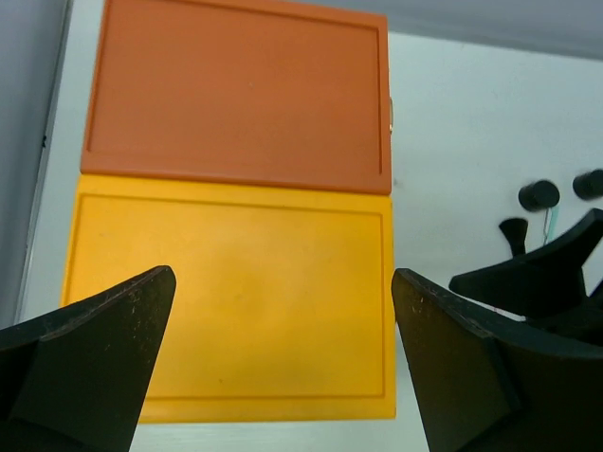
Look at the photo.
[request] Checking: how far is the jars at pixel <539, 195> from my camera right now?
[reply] approx. 55.2cm
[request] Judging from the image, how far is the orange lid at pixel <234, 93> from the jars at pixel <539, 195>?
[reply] approx. 48.8cm
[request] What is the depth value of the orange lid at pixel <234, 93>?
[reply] approx. 28.7cm
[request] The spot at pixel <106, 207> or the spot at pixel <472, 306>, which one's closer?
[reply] the spot at pixel <472, 306>
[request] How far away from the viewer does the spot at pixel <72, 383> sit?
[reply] approx. 8.2cm
